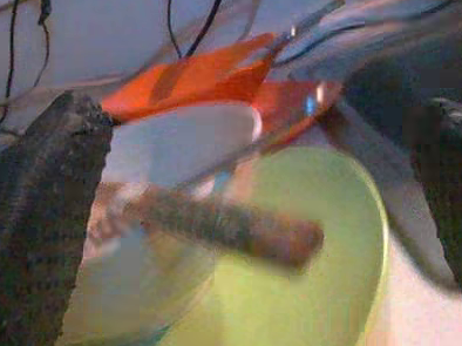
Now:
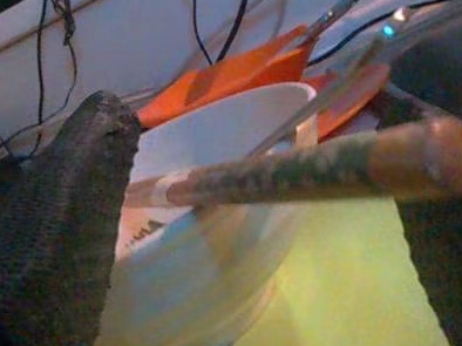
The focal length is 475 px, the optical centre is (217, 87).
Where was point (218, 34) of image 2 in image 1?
[190, 28]
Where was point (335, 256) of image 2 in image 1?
hidden
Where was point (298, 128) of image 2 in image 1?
[241, 161]
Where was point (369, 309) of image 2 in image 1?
[286, 310]
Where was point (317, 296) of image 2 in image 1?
[246, 295]
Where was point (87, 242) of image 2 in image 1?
on the gripper
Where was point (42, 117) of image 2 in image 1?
[10, 92]
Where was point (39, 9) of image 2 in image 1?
out of view
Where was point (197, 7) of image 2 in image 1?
[172, 0]
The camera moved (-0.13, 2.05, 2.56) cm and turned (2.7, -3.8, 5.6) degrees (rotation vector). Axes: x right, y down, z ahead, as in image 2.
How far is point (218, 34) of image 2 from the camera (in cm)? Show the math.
Match in image 1: (190, 28)
Lens distortion: small
Corrected for the turn = (190, 28) rotated by (-2.7, 3.8, -5.6) degrees = (217, 52)
Disparity in y = 52 − 34 = 18 px
Pixels from centre = 52 − 87 = -35 px
Depth = (focal length × move down − pixels from centre × move ahead) / disparity = (475 × 2.05 − (-35) × 2.56) / 18 = (973.75 − (-89.6)) / 18 = 1063.35 / 18 = 59.1 cm
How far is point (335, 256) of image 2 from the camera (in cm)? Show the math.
Match in image 1: hidden, so can't triangulate
Depth by eye ≈ 18.2 cm
